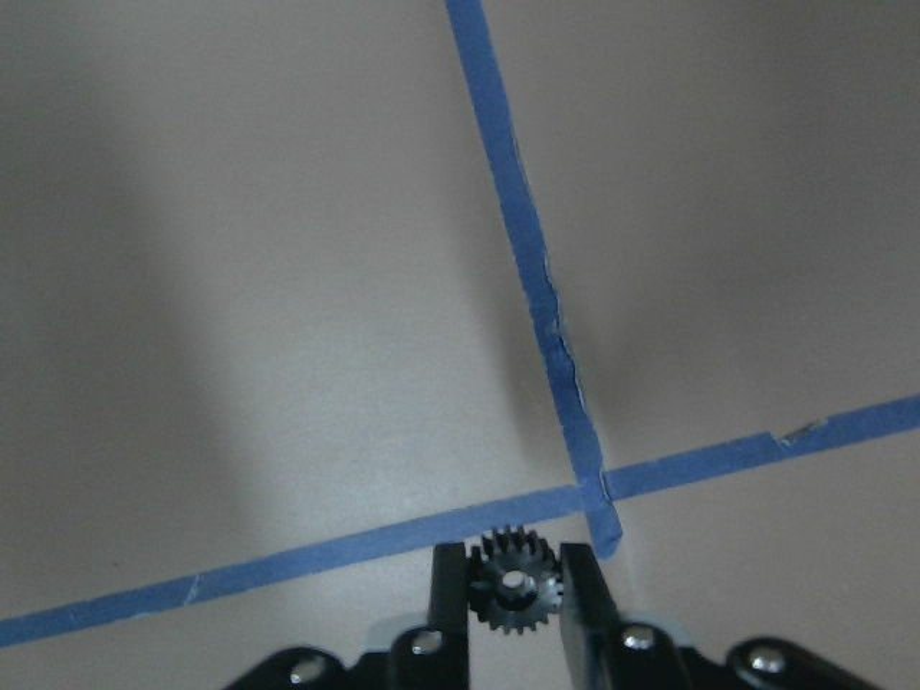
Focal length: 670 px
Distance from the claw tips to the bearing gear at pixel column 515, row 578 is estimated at 17 mm.
